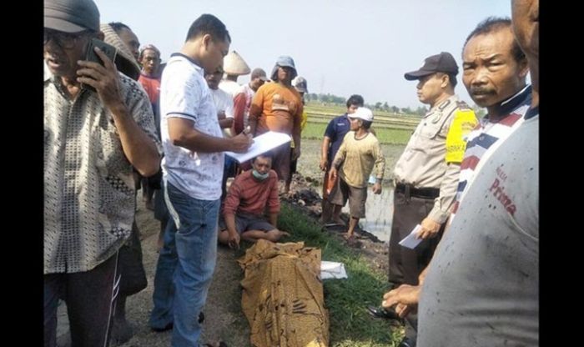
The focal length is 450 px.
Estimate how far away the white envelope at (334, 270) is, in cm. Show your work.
Endpoints: (320, 270), (346, 270)
Physical size ≈ 24.1 cm
Size in the image = 346 - 320 = 26 px
Depth = focal length × physical size / size in the image = 450 × 24.1 / 26 = 417.1 cm
